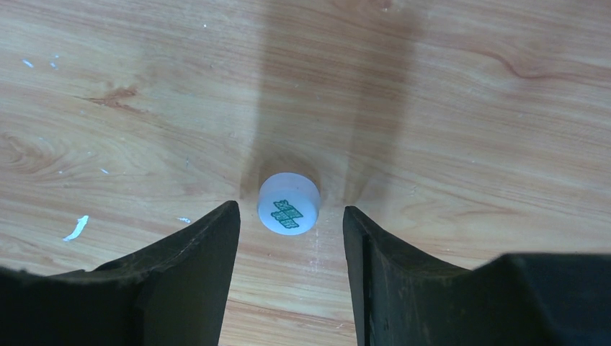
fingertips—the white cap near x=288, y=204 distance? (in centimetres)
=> I'd put it at 1.1 centimetres.
